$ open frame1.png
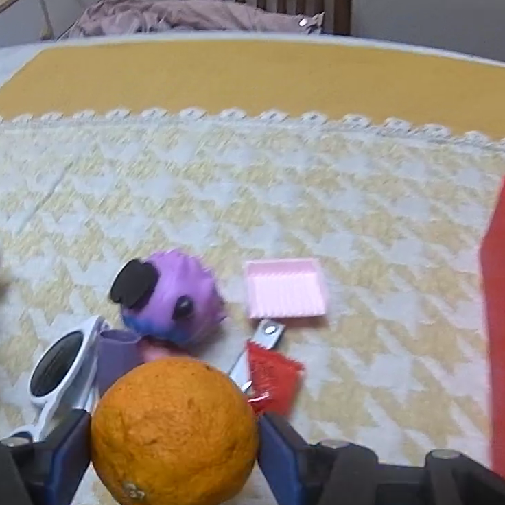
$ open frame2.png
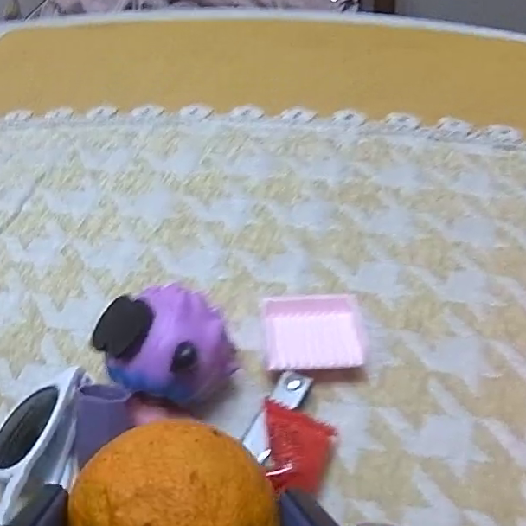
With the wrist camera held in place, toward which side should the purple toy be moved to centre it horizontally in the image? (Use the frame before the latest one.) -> right
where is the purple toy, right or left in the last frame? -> left
